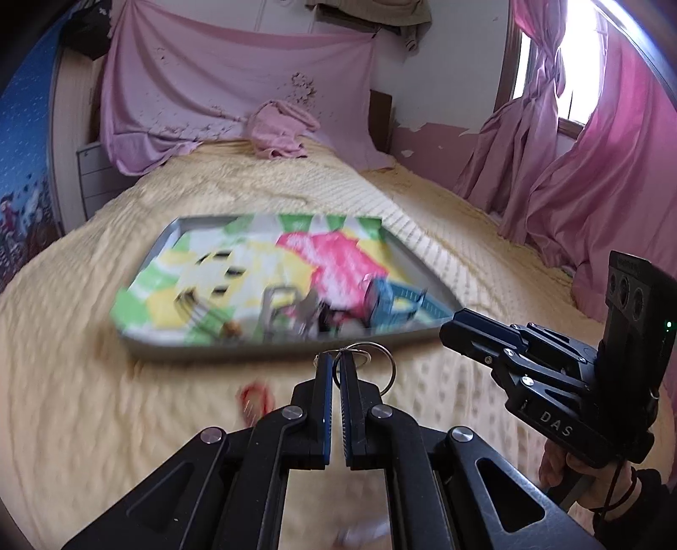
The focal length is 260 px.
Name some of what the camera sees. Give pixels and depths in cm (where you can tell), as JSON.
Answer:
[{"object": "metal tray", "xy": [140, 350], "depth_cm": 16.2}, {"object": "pink cloth", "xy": [282, 129], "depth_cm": 98.4}, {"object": "blue organizer", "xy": [398, 302]}]

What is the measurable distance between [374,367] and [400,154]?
5.719 feet

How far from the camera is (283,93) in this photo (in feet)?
3.90

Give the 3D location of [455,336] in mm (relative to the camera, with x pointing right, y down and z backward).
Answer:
(77, 27, -152)

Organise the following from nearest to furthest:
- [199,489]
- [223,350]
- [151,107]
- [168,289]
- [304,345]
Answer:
[199,489] → [223,350] → [304,345] → [168,289] → [151,107]

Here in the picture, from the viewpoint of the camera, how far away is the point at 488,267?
61.5 cm

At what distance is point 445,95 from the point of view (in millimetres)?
1070

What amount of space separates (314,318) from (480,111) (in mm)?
1355

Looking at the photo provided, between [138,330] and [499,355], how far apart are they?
262mm

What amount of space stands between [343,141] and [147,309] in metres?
1.52

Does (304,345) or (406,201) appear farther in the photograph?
(406,201)

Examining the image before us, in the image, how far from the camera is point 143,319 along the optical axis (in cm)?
19.0

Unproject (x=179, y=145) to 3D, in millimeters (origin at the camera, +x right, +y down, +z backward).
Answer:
(-687, -663, -865)

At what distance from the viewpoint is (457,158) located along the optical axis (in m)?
1.12

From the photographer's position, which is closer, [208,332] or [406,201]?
[208,332]

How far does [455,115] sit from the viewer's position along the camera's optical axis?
1056 mm

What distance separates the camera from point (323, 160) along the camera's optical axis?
3.171 ft

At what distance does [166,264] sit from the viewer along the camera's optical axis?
0.28 meters
